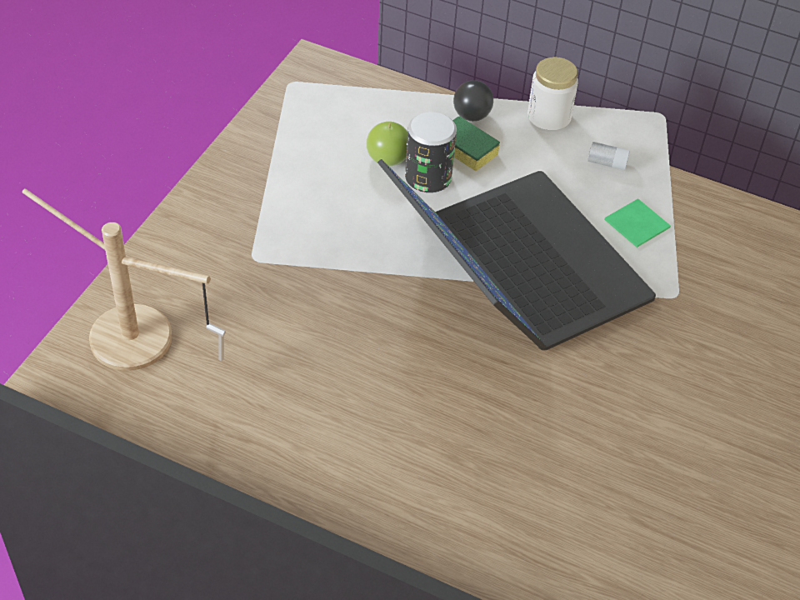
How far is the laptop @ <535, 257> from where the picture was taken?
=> Roughly 1.96 meters.
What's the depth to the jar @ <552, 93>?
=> Around 2.10 meters.
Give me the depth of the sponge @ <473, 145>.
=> The camera is 2.09 meters from the sponge @ <473, 145>.
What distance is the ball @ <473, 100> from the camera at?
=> Roughly 2.12 meters.
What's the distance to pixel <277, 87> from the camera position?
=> About 2.21 meters.
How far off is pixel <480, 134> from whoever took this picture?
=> 2.11 meters, roughly.
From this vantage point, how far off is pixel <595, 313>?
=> Pixel <595, 313> sits about 1.90 meters away.
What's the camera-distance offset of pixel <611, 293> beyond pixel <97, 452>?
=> Around 0.31 meters, I think.
